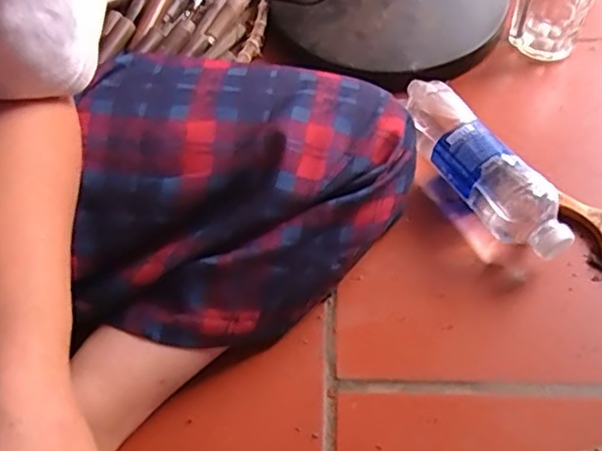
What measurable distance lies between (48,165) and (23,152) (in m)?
0.015

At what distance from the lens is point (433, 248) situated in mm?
571

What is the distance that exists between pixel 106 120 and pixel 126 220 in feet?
0.246

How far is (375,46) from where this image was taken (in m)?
0.667

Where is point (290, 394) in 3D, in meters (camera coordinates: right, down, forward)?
(-0.008, 0.134, 0.502)

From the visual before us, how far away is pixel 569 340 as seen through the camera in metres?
0.514

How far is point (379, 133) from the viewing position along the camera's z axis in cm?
48.9

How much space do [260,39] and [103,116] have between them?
1.032ft

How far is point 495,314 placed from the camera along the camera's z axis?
53.2 cm

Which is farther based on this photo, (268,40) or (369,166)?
(268,40)

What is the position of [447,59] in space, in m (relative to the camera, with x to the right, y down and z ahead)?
(0.164, -0.185, 0.708)

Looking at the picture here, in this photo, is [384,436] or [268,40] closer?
[384,436]

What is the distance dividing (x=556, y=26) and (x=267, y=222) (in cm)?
43.9

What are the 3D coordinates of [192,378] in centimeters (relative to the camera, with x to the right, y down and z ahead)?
(-8.2, 11.5, 47.7)

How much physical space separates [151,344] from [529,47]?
1.706 feet

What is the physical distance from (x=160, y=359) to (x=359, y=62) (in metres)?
0.378

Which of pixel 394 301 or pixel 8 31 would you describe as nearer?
pixel 8 31

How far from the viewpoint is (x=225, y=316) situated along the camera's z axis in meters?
0.473

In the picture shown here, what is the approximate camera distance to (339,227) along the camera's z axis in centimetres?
48.6

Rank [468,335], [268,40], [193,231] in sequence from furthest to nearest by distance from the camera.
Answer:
[268,40] > [468,335] > [193,231]

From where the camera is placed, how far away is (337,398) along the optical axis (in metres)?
0.499

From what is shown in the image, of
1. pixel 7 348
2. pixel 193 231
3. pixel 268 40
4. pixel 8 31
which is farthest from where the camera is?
pixel 268 40

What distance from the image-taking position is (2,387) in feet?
0.719
